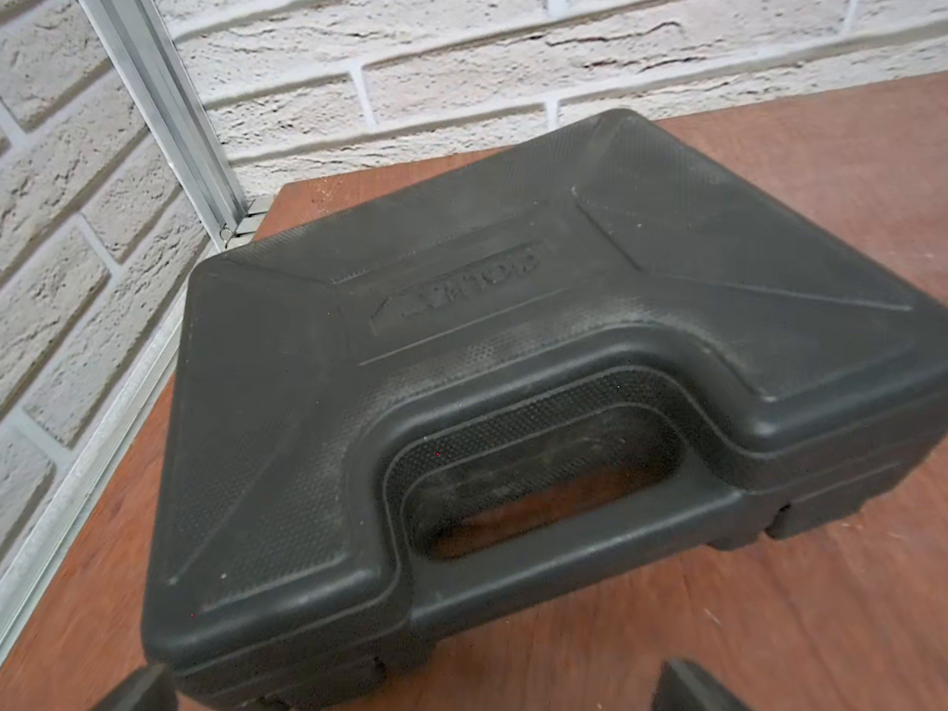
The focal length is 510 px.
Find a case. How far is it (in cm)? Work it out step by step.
Pixel: (492, 394)
Endpoints: (154, 524), (873, 260)
Size in pixels = √((873 − 154)² + (524 − 260)²) = 766 px
Physical size ≈ 24.2 cm
Depth = focal length × physical size / size in pixels = 510 × 24.2 / 766 = 16.1 cm
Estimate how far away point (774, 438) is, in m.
0.135
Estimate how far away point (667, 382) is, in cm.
15.6
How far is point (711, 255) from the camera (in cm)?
17.7
